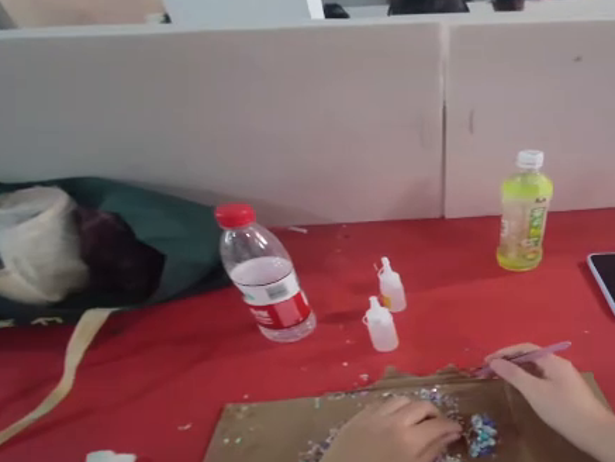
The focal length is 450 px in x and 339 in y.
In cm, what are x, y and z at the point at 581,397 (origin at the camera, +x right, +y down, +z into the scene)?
(20.8, 17.2, 29.5)

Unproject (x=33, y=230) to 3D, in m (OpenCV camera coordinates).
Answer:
(-0.310, 0.005, 0.665)

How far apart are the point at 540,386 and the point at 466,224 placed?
49.0cm

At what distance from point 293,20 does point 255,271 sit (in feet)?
5.261

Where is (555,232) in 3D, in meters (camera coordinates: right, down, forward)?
(0.395, -0.001, 0.655)

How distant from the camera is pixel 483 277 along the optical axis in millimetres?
603

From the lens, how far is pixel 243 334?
60.9 centimetres

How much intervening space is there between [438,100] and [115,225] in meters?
0.457

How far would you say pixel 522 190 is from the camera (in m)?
0.516

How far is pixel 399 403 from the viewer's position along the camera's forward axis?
14.30 inches

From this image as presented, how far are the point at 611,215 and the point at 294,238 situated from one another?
0.552m

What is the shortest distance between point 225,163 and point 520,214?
46.1 centimetres

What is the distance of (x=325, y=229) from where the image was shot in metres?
0.840

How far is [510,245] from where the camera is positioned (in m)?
0.564

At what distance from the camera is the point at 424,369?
45.3cm

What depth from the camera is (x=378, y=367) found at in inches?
19.05

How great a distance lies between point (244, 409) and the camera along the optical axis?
46.7 cm
